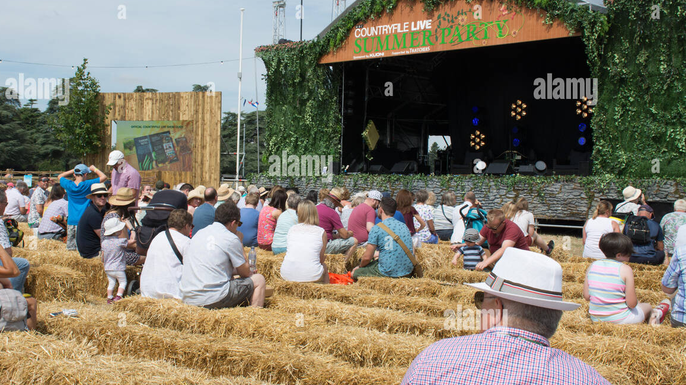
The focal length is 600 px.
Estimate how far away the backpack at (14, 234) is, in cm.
785.5
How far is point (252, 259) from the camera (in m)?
7.16
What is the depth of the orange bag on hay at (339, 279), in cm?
766.4
